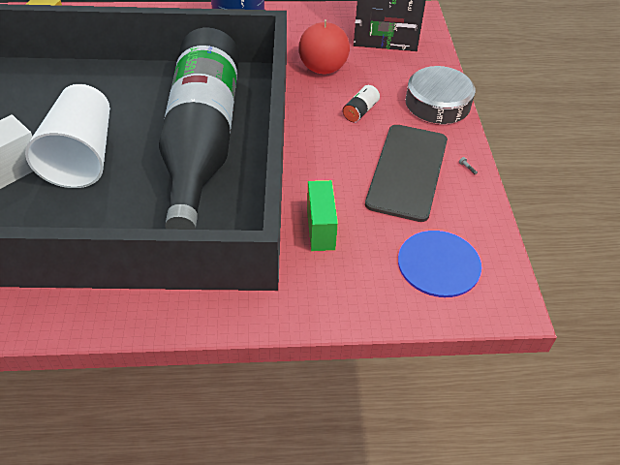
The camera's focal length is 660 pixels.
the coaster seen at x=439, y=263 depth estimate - 67.9 centimetres
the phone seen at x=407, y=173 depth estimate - 76.0 centimetres
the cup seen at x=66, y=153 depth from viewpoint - 75.7 centimetres
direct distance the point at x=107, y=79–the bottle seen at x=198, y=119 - 23.8 centimetres
